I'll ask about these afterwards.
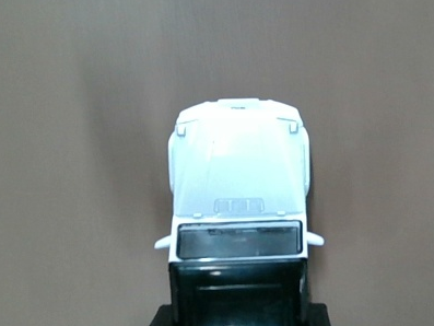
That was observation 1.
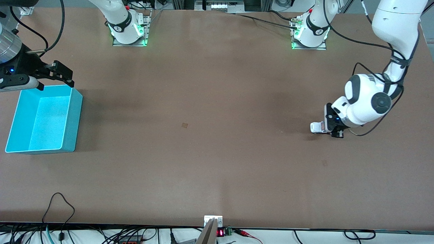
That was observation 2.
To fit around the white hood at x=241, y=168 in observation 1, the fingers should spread 5.2 cm.
